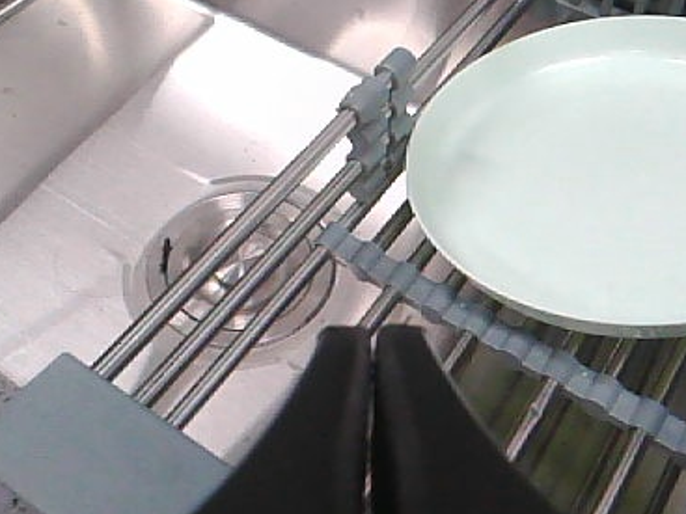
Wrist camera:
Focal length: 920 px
| est. distance the surface at x=73, y=112 to the surface at x=327, y=103 (inches) | 7 |
| est. distance the surface at x=32, y=321 to the surface at x=118, y=179 (inches) | 4 |
| est. distance the surface at x=120, y=151 to the surface at x=601, y=17 (inches) | 13 |
| the surface at x=118, y=179 depth estimate (inches) | 24 |
| farther from lens, the surface at x=32, y=321 or the surface at x=73, y=112 | surface at x=73, y=112 |
| more distant: the surface at x=120, y=151 or the surface at x=129, y=505 | surface at x=120, y=151 |
